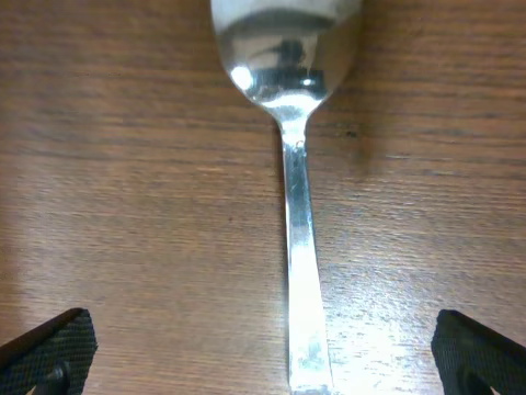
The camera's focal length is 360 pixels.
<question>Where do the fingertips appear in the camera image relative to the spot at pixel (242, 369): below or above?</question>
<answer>above</answer>
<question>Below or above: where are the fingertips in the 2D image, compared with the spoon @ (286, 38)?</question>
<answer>below</answer>
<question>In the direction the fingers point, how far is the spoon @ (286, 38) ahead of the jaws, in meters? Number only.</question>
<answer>0.034</answer>
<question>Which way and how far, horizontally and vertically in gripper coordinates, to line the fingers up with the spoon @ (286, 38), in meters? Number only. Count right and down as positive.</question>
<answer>0.007, -0.070</answer>
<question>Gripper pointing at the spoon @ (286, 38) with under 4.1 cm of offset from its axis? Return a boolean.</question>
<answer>false</answer>
